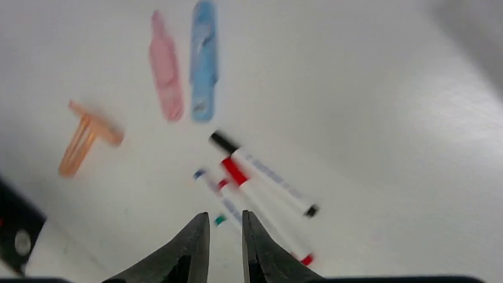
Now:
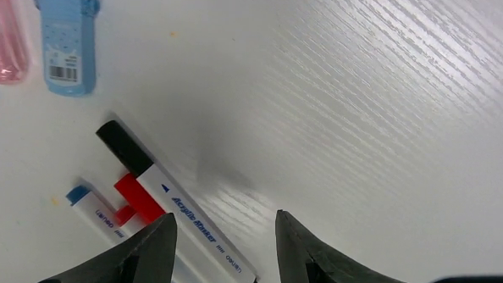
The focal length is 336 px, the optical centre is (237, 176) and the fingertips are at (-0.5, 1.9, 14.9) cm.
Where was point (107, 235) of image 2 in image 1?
[215, 194]
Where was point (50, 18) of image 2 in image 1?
[196, 86]
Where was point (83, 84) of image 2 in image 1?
[208, 113]
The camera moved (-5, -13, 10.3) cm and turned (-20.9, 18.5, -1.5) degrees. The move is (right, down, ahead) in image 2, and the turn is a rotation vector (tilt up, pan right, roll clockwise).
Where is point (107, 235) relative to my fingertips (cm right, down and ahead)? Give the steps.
Same point in image 1: (215, 194)
Lens distortion: small
With the camera's turn undone = (215, 194) rotated by (20.9, -18.5, 1.5) degrees = (95, 61)
Shift in y = 61 - 235 = -174 px
Pixels from centre = 61 - 176 = -115 px
Depth = (focal length * move down - pixels from centre * move ahead) / shift = (336 * (-13) - (-115) * 10.3) / (-174) = (-4368 - (-1184.5)) / (-174) = -3183.5 / (-174) = 18.3 cm
Right of the camera = (x - centre x) * depth / focal length = (107 - 237) * 18.3 / 336 = -7.1 cm
Down from the camera = (y - centre y) * depth / focal length = (235 - 176) * 18.3 / 336 = 3.2 cm
Offset = (right, down, depth) - fingertips = (-7.1, 3.2, 18.3) - (-0.5, 1.9, 14.9) = (-6.6, 1.3, 3.4) cm
Would closing now pinch that exact spot? no
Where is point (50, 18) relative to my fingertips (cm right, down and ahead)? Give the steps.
Same point in image 1: (196, 86)
Lens distortion: small
With the camera's turn undone = (196, 86) rotated by (20.9, -18.5, 1.5) degrees = (59, -92)
Shift in y = -92 - 18 = -110 px
Pixels from centre = -92 - 176 = -268 px
Depth = (focal length * move down - pixels from centre * move ahead) / shift = (336 * (-13) - (-268) * 10.3) / (-110) = (-4368 - (-2760.4)) / (-110) = -1607.6 / (-110) = 14.6 cm
Right of the camera ~ -8.2 cm
Down from the camera ~ -7.0 cm
Offset = (right, down, depth) - fingertips = (-8.2, -7.0, 14.6) - (-0.5, 1.9, 14.9) = (-7.7, -8.9, -0.3) cm
Would closing now pinch that exact spot? no
